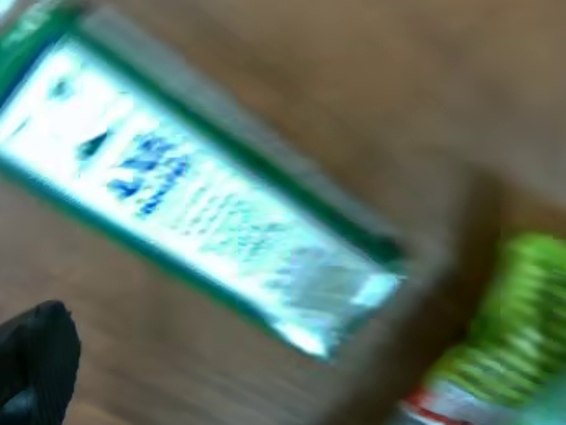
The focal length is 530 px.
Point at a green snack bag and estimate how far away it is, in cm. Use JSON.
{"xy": [89, 114], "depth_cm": 10.3}
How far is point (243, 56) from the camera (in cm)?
13.0
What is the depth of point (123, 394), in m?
0.146
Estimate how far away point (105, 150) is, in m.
0.106
